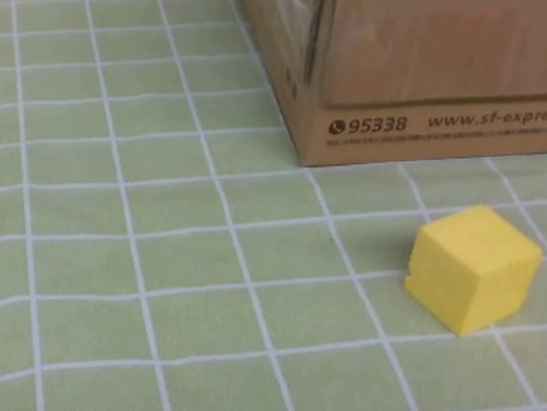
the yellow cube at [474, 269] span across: 56 millimetres
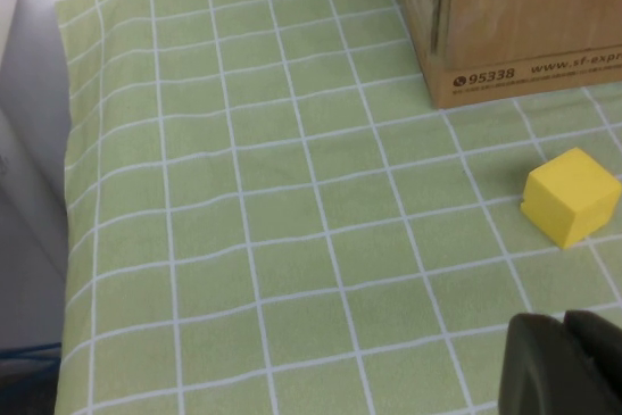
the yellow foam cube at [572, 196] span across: 49 millimetres
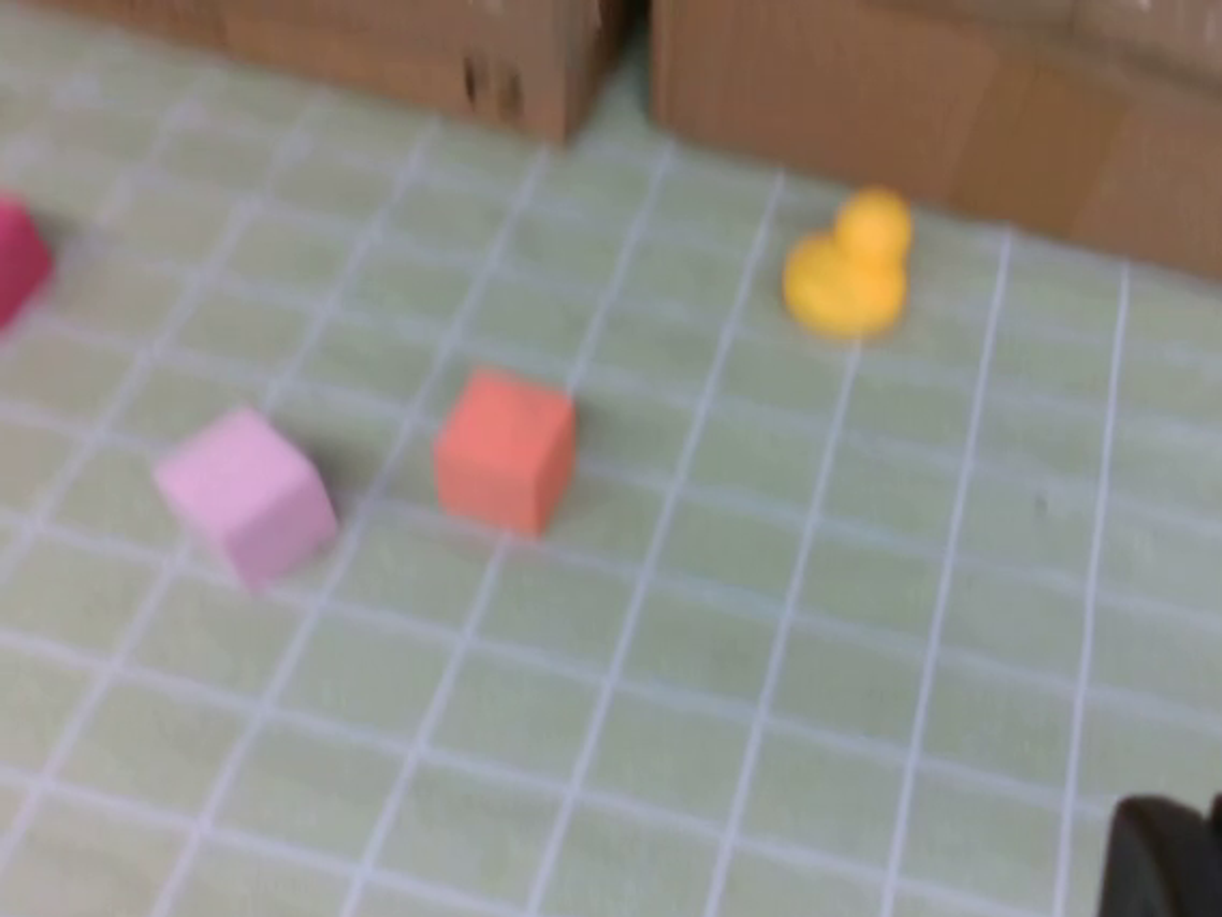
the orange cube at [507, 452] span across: 46 millimetres
